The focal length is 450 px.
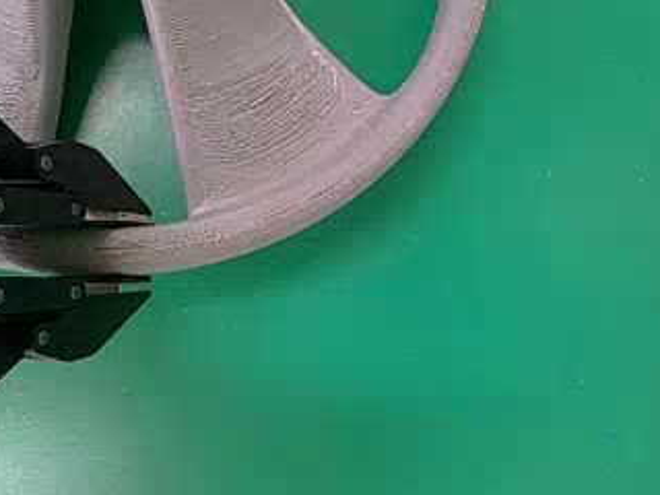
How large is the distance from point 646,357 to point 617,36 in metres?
0.19

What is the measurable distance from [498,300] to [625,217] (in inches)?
3.58

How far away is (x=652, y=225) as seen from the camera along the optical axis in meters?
0.26

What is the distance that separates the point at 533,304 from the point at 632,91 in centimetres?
13.7

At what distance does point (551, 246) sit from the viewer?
24.5cm

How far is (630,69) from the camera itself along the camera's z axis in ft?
0.84

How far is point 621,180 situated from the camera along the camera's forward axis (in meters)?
0.25

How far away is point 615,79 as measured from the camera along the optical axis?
25.3 centimetres

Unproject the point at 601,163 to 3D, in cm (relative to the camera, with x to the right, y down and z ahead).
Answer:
(15.3, -4.7, 25.0)

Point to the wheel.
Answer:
(252, 234)

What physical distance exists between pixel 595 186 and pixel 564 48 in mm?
79

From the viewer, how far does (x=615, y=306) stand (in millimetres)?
252

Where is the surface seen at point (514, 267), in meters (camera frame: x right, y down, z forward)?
(0.101, 0.011, 0.244)

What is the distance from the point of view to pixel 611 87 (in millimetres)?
252

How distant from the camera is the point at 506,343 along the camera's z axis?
24.6 centimetres
